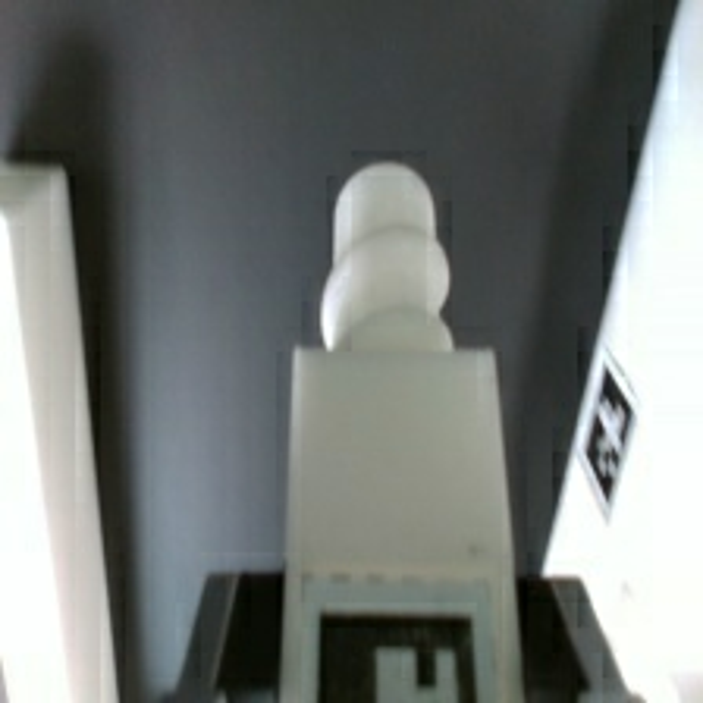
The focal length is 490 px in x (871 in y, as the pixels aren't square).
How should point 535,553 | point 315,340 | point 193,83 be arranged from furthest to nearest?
1. point 535,553
2. point 315,340
3. point 193,83

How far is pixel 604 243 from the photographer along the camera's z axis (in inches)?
6.50

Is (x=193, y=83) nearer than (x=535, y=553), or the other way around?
(x=193, y=83)

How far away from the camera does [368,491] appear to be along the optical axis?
7.1 centimetres

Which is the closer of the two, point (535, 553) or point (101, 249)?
point (101, 249)

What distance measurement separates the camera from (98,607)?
0.633ft

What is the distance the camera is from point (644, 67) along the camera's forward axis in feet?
0.499

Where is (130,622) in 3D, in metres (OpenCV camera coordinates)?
(-0.092, 0.064, 0.203)

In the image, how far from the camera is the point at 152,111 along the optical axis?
157 millimetres

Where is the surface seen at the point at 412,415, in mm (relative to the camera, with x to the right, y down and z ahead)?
(8, 6, 75)

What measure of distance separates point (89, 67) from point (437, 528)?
141 mm

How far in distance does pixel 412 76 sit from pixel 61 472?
0.437 feet

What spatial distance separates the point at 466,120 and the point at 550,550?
4.03 inches

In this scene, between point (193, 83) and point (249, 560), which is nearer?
point (193, 83)

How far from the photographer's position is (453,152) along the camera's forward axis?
158mm

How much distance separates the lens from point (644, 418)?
0.516 ft

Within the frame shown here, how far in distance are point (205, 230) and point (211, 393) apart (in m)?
0.034

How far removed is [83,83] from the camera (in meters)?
0.155

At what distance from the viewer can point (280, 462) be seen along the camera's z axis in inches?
7.34

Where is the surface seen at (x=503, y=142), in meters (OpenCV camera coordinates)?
(0.047, -0.036, 0.158)

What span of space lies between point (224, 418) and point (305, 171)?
0.061 m

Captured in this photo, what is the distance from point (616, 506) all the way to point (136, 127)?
0.168 m

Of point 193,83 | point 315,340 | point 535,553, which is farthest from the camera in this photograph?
point 535,553
